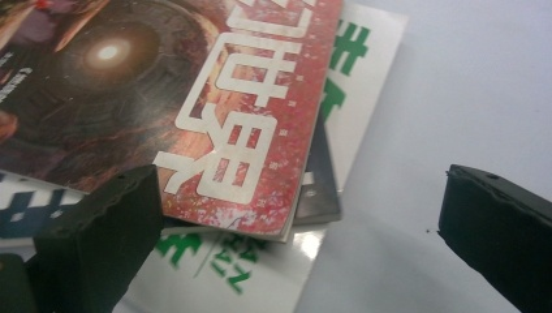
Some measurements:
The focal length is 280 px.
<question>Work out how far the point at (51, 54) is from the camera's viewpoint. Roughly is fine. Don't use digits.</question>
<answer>Thirteen centimetres.</answer>
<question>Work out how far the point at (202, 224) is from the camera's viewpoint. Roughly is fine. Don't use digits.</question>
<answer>Nine centimetres.</answer>
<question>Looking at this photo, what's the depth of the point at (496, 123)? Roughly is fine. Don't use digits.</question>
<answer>Fourteen centimetres.</answer>
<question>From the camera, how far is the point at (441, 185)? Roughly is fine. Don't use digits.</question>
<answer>Thirteen centimetres.</answer>
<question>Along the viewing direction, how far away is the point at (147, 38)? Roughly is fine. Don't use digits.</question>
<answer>Thirteen centimetres.</answer>
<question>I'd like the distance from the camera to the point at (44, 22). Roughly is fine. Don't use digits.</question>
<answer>Fifteen centimetres.</answer>
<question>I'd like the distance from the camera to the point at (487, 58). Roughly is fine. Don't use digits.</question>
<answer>Sixteen centimetres.</answer>
